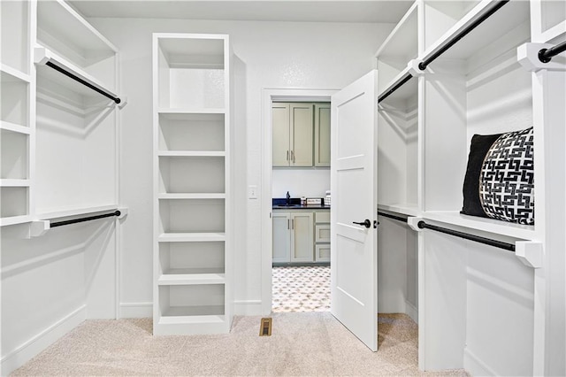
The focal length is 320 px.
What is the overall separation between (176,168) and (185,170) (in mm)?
77

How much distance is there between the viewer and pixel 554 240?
3.51ft

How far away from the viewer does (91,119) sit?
2725 mm

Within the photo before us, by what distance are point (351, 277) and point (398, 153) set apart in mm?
1206

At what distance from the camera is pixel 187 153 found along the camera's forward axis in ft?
8.07

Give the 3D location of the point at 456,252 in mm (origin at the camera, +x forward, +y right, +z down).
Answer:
(1903, 1037, 383)

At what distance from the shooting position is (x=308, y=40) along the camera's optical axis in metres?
2.88

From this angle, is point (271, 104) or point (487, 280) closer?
point (487, 280)

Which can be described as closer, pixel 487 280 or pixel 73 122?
pixel 487 280

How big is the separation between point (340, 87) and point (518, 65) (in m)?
1.48

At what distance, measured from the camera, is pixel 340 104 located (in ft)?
8.85

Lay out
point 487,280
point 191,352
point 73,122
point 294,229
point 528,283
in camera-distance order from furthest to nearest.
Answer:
1. point 294,229
2. point 73,122
3. point 191,352
4. point 487,280
5. point 528,283

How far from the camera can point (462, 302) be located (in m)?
1.93

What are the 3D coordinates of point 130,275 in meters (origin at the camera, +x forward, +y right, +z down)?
(2.80, -1.34, 0.76)

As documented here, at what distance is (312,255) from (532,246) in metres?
3.64

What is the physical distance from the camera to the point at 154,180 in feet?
8.02

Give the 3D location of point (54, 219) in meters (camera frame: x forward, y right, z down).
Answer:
(2.17, -1.55, 0.21)

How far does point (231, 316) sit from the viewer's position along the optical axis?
260cm

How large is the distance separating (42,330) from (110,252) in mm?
720

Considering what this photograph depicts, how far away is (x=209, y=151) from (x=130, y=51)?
1183mm

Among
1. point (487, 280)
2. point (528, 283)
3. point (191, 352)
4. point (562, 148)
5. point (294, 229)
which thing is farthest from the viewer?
point (294, 229)

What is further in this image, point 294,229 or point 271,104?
point 294,229

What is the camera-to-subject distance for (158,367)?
2021 millimetres
